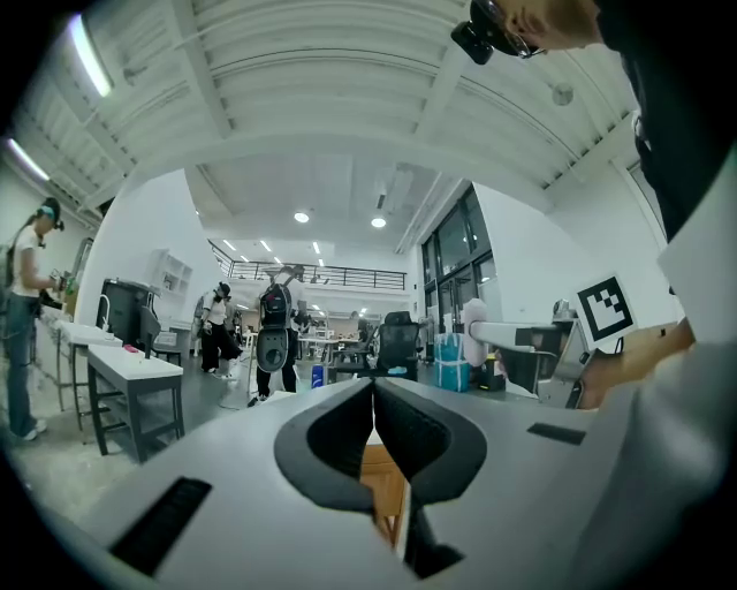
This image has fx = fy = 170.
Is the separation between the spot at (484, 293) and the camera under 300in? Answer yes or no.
Yes
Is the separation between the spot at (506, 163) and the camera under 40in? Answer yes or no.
No
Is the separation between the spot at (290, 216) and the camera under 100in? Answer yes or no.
No
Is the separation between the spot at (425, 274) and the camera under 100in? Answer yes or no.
No
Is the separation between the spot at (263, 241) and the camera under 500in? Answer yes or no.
Yes
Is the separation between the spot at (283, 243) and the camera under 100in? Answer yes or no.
No
